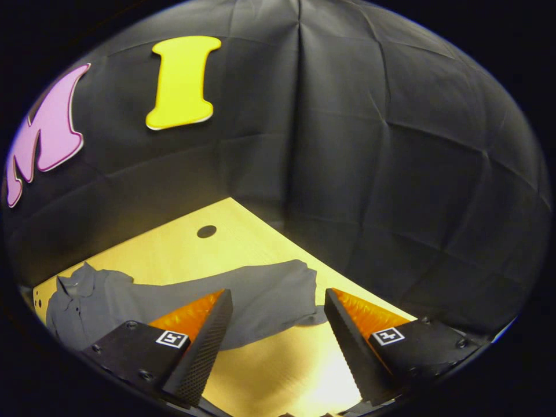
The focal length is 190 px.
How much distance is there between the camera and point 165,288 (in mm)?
274

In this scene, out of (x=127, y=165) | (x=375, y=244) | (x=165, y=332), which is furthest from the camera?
(x=375, y=244)

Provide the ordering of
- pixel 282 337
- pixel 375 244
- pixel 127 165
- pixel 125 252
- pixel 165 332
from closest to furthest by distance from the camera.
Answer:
1. pixel 165 332
2. pixel 282 337
3. pixel 127 165
4. pixel 125 252
5. pixel 375 244

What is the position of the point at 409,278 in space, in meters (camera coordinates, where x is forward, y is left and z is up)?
(0.491, -0.465, -0.276)

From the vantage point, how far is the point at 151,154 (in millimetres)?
346

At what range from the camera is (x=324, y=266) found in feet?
1.010

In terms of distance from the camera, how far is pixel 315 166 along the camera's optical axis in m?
0.545

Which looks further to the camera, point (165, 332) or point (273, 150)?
point (273, 150)

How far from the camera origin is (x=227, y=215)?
49.8 cm

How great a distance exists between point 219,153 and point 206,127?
0.328ft

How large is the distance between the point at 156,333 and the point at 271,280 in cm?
24.6

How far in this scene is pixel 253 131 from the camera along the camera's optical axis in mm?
512

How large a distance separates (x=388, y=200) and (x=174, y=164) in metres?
0.587

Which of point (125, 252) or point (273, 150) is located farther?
point (273, 150)

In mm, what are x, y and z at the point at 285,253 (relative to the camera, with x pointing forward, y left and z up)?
(351, -15, -99)

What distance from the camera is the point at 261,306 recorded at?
0.801 ft

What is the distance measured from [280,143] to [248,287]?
1.608 ft

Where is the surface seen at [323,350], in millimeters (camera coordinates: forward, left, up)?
(167, -61, -207)

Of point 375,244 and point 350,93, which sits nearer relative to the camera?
point 350,93

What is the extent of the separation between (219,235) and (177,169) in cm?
22.2

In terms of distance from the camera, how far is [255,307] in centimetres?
24.2

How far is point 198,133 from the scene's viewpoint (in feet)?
1.322

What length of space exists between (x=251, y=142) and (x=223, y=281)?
17.42 inches
